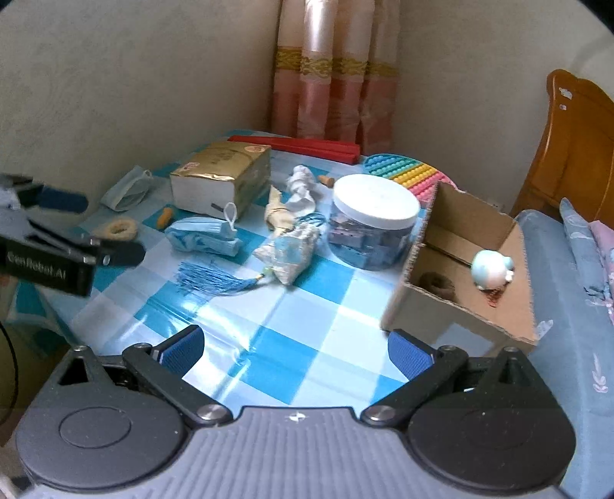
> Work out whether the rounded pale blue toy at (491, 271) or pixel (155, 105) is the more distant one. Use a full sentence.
Of the rounded pale blue toy at (491, 271) and pixel (155, 105), the one sitting further away is pixel (155, 105).
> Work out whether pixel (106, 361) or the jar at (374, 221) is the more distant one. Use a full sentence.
Of pixel (106, 361) and the jar at (374, 221), the one sitting further away is the jar at (374, 221).
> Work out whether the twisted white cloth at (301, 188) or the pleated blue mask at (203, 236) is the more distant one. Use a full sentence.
Of the twisted white cloth at (301, 188) and the pleated blue mask at (203, 236), the one sitting further away is the twisted white cloth.
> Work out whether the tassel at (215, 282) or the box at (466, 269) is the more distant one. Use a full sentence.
Of the tassel at (215, 282) and the box at (466, 269), the one sitting further away is the box.
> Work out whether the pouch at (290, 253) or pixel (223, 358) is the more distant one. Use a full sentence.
Of the pouch at (290, 253) and pixel (223, 358), the one sitting further away is the pouch at (290, 253).
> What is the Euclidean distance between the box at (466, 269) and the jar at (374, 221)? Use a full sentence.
The segment joining the box at (466, 269) and the jar at (374, 221) has a length of 6.1 in.
